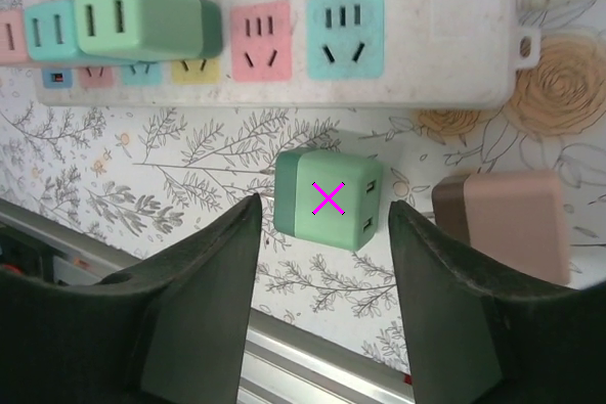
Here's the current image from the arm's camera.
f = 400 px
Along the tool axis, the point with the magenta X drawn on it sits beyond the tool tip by 0.019 metres.
